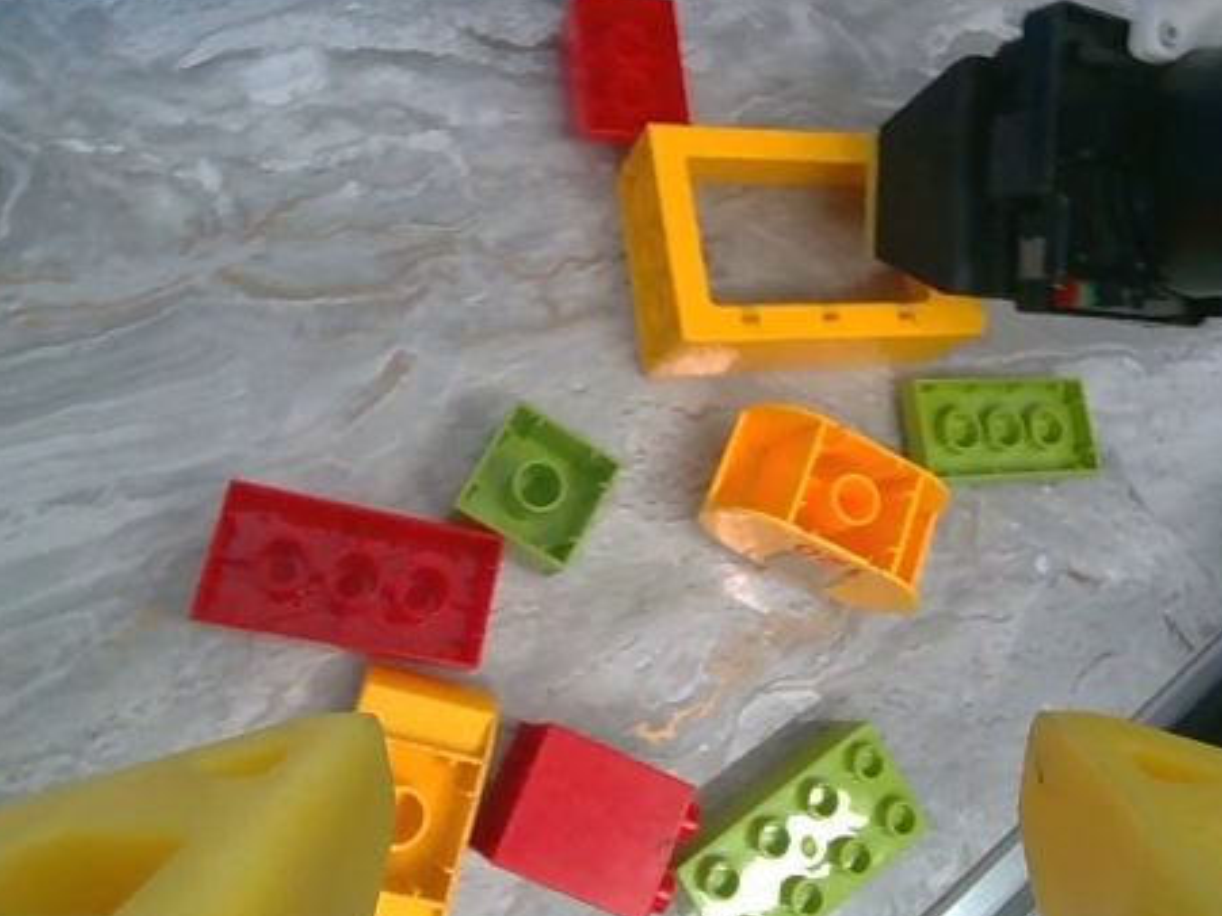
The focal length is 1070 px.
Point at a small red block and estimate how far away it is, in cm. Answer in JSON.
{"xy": [592, 817], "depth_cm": 23.5}
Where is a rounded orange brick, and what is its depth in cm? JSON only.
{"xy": [830, 505], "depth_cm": 27.0}
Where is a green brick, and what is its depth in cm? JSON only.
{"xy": [806, 846], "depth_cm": 26.2}
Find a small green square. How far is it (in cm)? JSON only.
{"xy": [537, 483], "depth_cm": 26.9}
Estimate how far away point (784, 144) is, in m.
0.306
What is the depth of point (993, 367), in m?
0.349
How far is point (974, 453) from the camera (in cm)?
32.7
